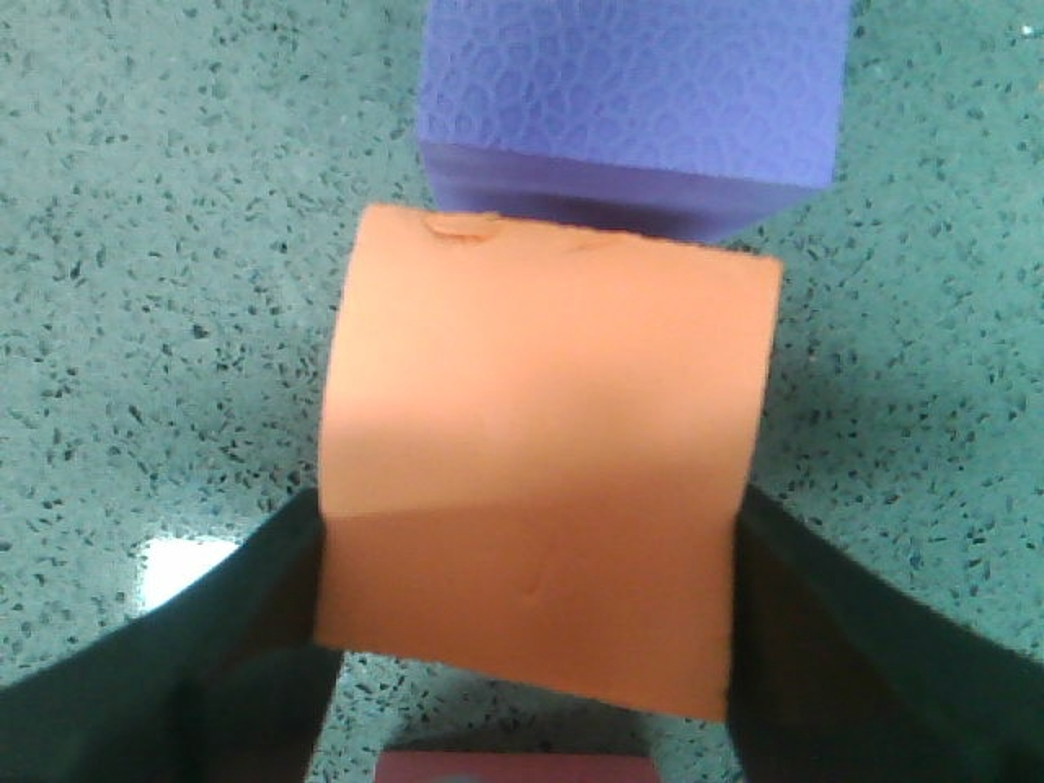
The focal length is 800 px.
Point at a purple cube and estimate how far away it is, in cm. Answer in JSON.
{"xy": [661, 118], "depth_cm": 11.4}
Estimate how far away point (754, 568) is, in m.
0.096
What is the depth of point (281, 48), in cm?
17.1
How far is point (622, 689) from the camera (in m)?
0.101
